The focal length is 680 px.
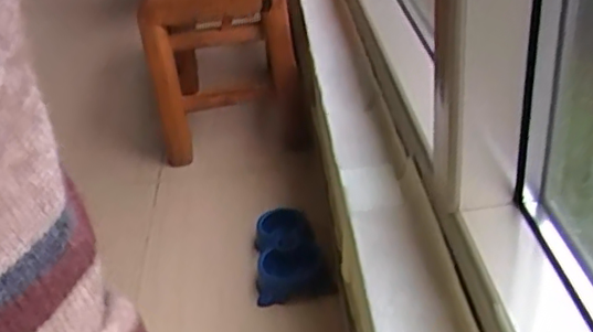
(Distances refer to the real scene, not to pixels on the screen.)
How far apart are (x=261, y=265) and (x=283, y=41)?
1.443ft

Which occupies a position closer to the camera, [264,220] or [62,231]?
[62,231]

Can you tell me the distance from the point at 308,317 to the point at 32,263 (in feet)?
2.616

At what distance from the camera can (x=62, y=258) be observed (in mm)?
245

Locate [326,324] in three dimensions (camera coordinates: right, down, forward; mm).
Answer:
(43, 231, 976)

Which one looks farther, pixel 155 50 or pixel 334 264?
pixel 155 50

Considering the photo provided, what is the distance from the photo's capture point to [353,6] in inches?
49.12

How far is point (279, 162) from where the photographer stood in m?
1.305

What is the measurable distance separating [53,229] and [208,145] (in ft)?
3.885

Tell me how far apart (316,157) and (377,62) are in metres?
0.253

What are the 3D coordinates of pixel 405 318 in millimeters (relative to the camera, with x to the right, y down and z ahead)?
(108, 150, 664)

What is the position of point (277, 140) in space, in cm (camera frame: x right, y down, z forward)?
(-3.6, -4.9, 131.2)

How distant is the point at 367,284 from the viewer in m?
0.702

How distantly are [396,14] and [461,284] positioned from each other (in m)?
0.672

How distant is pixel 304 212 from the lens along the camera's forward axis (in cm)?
118.8

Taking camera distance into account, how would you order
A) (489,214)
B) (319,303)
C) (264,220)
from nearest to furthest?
(489,214), (319,303), (264,220)

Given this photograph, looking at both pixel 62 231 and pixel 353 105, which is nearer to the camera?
pixel 62 231

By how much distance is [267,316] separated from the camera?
104.8 centimetres

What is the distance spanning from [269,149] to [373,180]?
499 mm

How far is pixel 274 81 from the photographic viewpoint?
1.309 m

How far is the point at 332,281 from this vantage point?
3.375ft

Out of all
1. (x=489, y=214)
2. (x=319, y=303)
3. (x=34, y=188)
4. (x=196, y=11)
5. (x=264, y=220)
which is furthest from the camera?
(x=196, y=11)

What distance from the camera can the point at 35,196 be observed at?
241 millimetres
